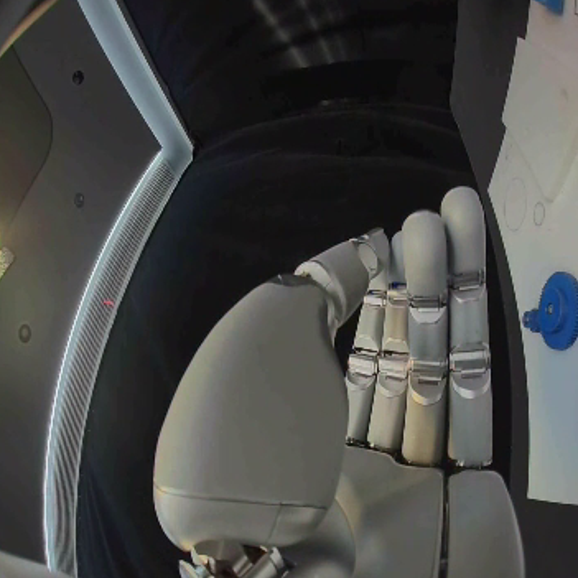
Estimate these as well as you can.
Q1. What's the range from the camera to the surface at (290, 234)?
A1. 71.1 cm

Q2. Guess how far the surface at (425, 181) is from the lens.
A2. 58.8 cm

Q3. So is the surface at (242, 275) further from the camera than 40 cm, would you say? Answer yes or no.
A3. yes

Q4. How far is the surface at (358, 163) from me, looking through this camera?
A4. 73.1 cm

